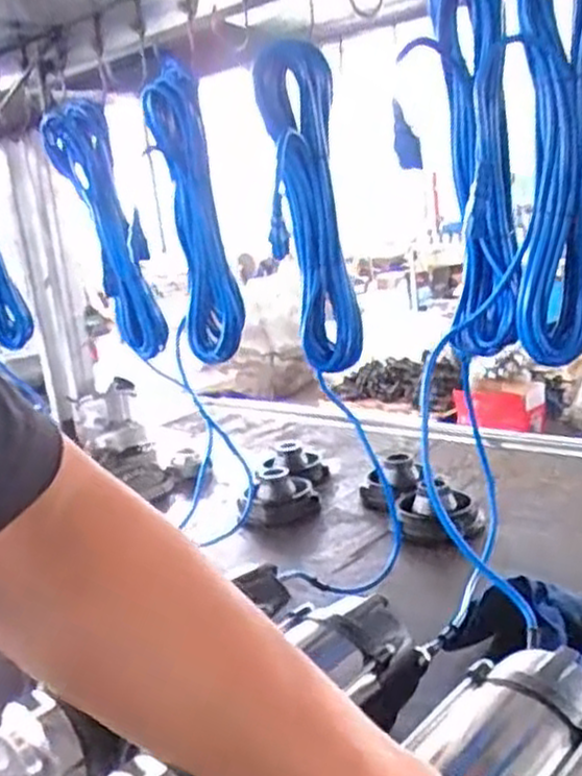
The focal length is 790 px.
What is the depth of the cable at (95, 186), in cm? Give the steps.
Edge pixels: (66, 101), (142, 359)
Physical span: about 40.1 cm
Apparent span = sqrt((142 - 66)^2 + (359 - 101)^2) = 269 px
Depth = focal length * physical span / apparent span = 790 * 40.1 / 269 = 117.8 cm
